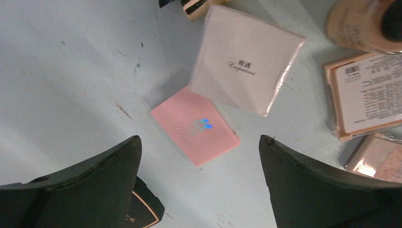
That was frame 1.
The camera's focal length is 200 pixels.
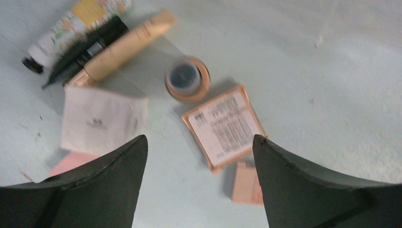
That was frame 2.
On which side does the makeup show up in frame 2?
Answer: left
